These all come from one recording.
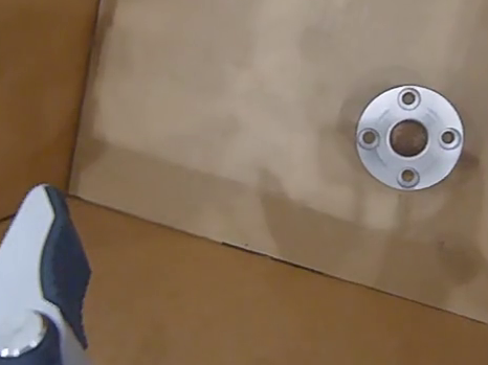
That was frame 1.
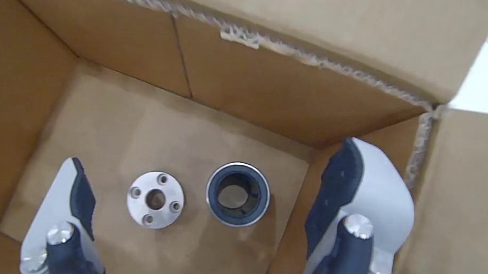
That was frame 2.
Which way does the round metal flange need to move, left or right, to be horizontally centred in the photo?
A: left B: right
B

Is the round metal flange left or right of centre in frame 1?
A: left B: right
B

